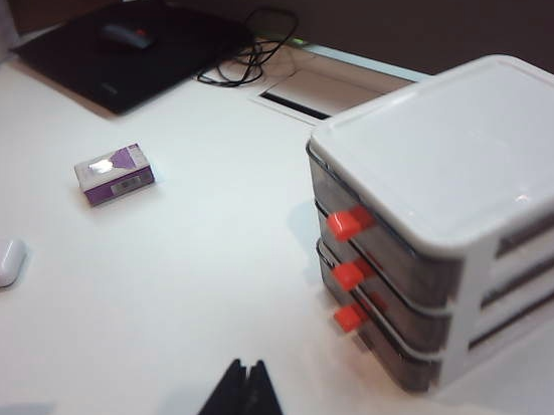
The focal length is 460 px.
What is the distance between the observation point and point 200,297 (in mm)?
416

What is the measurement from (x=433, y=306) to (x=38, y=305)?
0.355 m

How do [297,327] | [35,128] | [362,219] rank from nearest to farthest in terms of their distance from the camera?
[362,219] < [297,327] < [35,128]

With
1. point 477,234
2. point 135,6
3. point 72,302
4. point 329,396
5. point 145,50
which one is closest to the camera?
point 477,234

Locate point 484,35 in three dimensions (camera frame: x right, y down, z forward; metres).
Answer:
(0.225, -0.187, 0.489)

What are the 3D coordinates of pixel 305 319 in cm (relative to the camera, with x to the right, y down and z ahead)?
(2.4, 9.4, 38.6)

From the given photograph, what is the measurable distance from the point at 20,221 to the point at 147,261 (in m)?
0.176

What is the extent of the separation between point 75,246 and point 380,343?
32.7 cm

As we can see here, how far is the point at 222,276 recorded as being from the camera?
431mm

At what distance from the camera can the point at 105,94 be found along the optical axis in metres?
0.678

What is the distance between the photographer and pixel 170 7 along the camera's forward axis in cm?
87.9

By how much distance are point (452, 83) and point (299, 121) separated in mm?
309

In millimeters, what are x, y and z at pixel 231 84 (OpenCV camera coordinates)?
(-69, -189, 703)

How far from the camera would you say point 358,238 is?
27.8 cm

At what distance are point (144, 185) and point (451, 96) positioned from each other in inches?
14.27

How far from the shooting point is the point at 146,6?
3.073 feet

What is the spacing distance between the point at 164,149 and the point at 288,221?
0.219m

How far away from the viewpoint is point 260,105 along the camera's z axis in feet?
2.166

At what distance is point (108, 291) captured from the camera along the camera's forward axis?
432 millimetres

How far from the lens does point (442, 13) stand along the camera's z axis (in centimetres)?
50.6

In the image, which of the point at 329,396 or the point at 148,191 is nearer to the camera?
the point at 329,396

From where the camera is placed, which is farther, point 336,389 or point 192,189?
point 192,189

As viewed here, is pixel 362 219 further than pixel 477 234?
Yes
